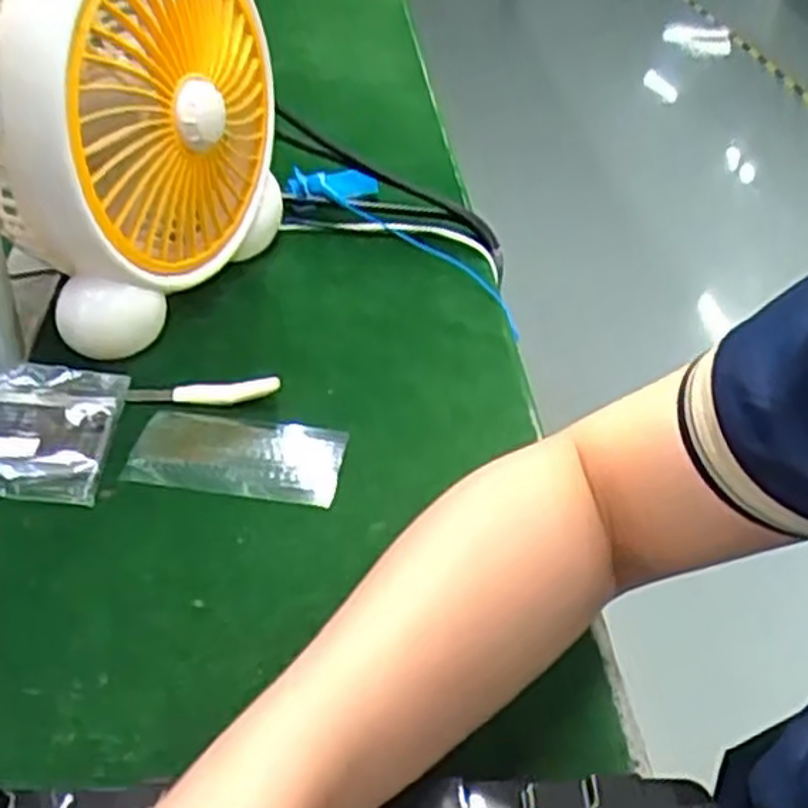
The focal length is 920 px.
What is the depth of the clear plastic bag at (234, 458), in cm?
49.8
